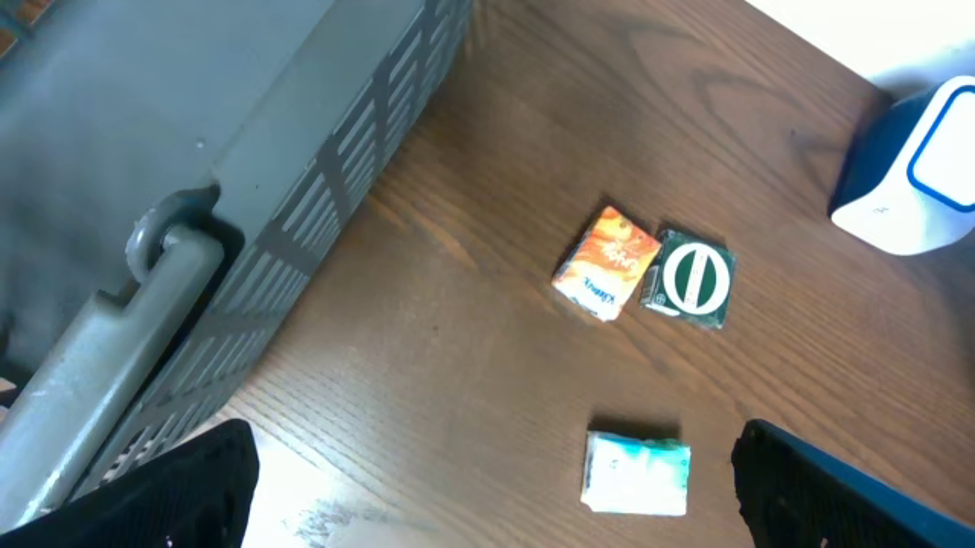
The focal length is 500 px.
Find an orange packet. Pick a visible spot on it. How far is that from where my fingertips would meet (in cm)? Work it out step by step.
Where the fingertips would meet: pixel (486, 450), depth ≈ 9.5 cm
Orange packet: pixel (600, 273), depth ≈ 36.9 cm
Ahead = object depth − fingertip depth = 36.9 − 9.5 = 27.4 cm
Right of the fingertips ≈ 8.2 cm
Down from the fingertips ≈ -3.5 cm
Straight-line distance = √(ahead² + right² + down²) = √(27.4² + 8.2² + (-3.5)²) = 28.8 cm
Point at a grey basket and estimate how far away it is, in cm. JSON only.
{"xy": [332, 76], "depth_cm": 18.0}
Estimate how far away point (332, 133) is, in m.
0.181
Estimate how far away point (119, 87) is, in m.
0.356
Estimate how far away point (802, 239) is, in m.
0.437
